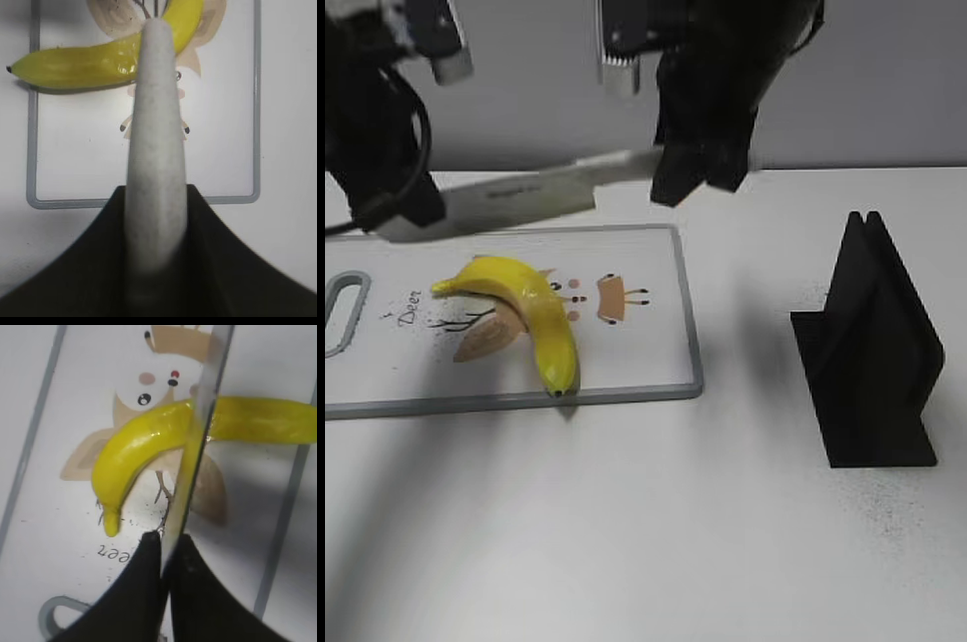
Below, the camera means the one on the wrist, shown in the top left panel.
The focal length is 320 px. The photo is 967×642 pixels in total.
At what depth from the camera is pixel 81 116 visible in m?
0.291

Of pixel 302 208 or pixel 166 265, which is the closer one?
pixel 166 265

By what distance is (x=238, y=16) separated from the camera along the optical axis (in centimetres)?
32.1

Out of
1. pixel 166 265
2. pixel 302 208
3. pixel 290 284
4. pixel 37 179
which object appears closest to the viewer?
pixel 290 284

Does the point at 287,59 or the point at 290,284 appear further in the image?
the point at 287,59

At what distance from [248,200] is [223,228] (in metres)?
0.245

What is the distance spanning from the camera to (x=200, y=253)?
0.083 meters

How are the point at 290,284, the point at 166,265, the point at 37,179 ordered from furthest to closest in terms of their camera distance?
the point at 37,179 > the point at 166,265 > the point at 290,284

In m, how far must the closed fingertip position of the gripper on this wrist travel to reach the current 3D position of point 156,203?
0.033

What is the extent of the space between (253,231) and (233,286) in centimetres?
28.1

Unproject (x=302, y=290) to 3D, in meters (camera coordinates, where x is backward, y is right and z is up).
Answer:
(-0.063, 0.027, -0.025)

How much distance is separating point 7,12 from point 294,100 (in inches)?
11.28

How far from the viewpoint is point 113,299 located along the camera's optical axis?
78 mm

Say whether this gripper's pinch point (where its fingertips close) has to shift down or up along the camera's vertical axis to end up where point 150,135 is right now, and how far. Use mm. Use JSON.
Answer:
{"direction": "up", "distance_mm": 28}

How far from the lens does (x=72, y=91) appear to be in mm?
289

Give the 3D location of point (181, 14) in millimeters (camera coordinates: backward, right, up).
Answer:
(-279, 20, 125)

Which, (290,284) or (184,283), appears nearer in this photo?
(290,284)

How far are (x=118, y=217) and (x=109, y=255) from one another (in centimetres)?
1.9

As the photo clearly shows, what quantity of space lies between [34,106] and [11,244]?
12.2cm

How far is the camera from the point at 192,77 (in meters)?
0.311

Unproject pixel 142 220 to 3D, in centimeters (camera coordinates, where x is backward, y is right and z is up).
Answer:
(-9.0, -0.4, -1.7)

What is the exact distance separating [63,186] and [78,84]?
90 mm

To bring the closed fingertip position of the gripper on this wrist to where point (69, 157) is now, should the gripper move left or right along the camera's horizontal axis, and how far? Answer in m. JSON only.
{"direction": "left", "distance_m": 0.079}

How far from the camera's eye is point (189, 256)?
9.6 centimetres

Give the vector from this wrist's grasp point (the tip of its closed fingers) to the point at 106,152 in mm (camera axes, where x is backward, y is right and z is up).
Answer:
(-173, -47, 27)

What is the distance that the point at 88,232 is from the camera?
90mm

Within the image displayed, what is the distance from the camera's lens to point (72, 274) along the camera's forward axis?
0.070 m
